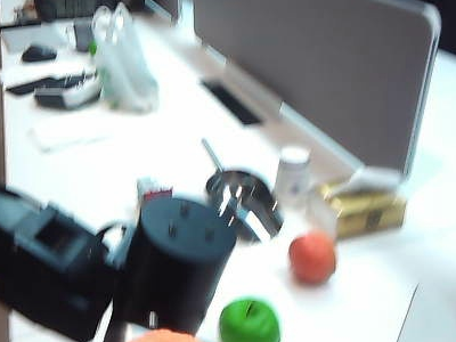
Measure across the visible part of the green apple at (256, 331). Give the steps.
Real span ≈ 7.4 cm
Endpoints: (219, 331), (279, 331)
Apparent span = 279 − 219 = 60 px
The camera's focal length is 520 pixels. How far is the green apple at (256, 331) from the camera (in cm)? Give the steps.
Depth = focal length × real span / apparent span = 520 × 7.4 / 60 = 64.1 cm
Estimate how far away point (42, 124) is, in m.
1.332
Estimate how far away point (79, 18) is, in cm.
234.9
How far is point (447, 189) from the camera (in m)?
1.026
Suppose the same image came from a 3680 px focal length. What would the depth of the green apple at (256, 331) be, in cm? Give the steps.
Depth = focal length × real span / apparent span = 3680 × 7.4 / 60 = 453.9 cm
